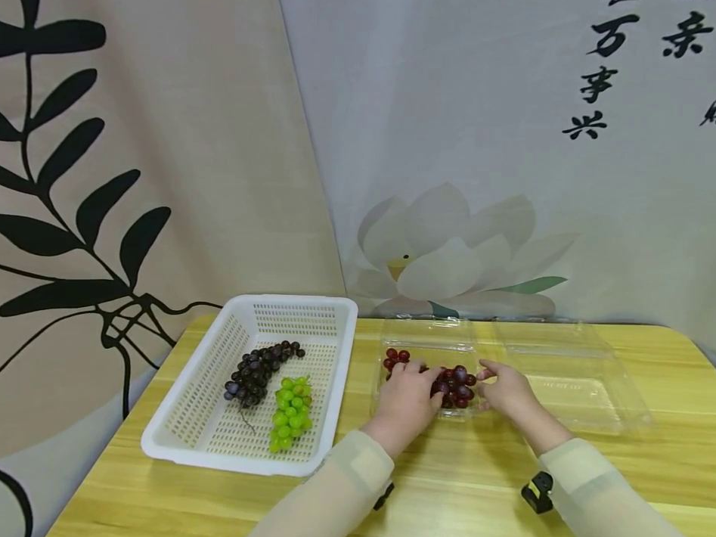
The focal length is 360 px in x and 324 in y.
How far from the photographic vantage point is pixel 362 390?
0.619 m

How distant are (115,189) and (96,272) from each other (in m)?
0.153

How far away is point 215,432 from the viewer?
577 mm

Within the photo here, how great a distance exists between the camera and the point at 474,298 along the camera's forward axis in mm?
740

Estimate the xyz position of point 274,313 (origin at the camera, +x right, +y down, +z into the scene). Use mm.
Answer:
(-169, 100, 723)

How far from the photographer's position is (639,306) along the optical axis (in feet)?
2.285

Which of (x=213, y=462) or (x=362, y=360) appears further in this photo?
(x=362, y=360)

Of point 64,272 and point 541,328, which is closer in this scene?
point 64,272

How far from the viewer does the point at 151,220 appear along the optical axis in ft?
2.045

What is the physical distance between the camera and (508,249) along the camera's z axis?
0.651m

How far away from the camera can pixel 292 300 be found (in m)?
0.704

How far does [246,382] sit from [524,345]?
50.3 cm

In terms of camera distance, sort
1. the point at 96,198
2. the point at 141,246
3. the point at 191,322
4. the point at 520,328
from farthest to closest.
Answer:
the point at 191,322 > the point at 520,328 > the point at 141,246 > the point at 96,198

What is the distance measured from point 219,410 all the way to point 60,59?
0.603 meters

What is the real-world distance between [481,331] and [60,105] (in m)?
0.783

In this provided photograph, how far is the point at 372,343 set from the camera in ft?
2.218

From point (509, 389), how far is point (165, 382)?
613 millimetres

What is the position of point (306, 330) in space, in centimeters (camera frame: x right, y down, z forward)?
(-10.4, 13.9, 72.6)

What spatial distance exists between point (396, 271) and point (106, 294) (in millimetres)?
510

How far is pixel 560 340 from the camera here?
69.0 centimetres

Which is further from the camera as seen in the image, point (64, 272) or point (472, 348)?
point (472, 348)

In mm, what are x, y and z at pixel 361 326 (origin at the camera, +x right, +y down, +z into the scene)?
(6, 134, 758)

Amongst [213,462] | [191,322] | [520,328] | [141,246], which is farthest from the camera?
[191,322]
